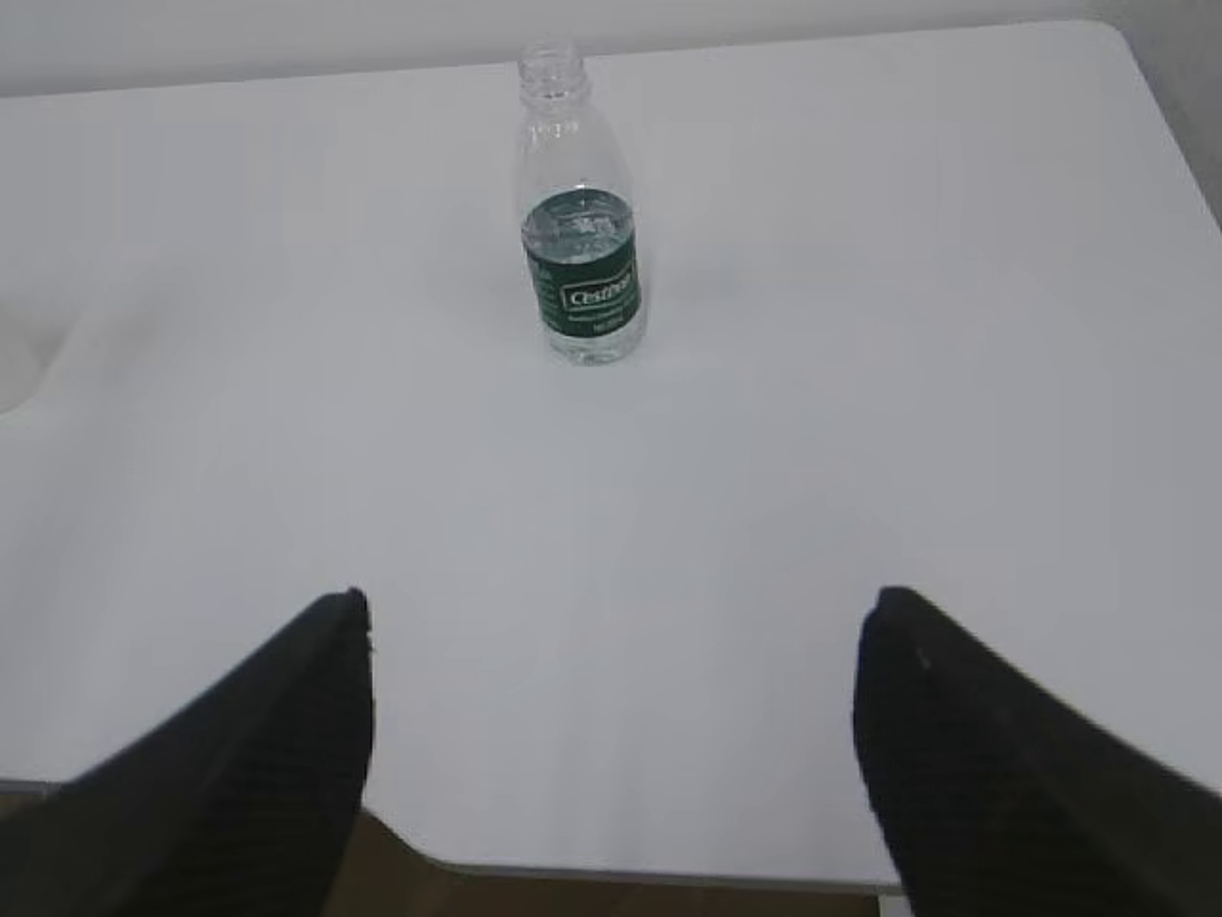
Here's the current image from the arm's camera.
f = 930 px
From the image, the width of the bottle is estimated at 55 millimeters.
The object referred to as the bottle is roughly 169 millimeters long.
